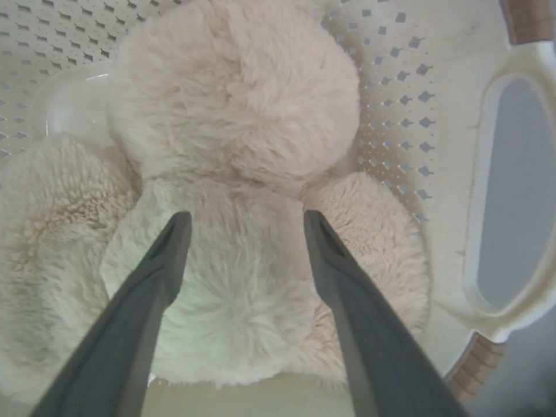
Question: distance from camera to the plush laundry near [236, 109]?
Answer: ~12.6 centimeters

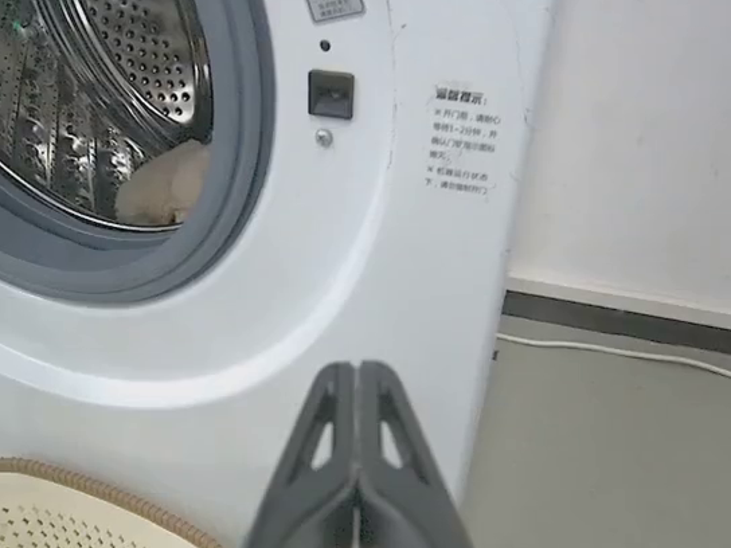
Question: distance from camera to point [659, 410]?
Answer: ~83.1 centimeters

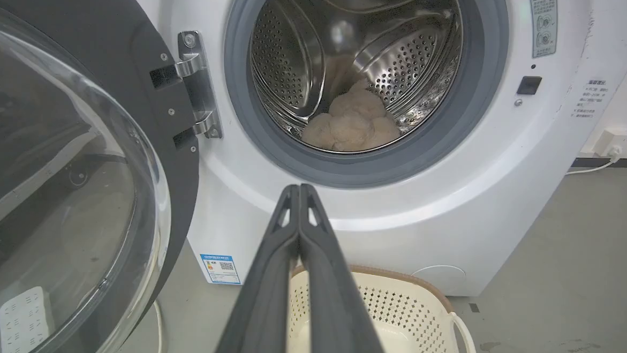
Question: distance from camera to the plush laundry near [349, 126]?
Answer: ~59.1 centimeters

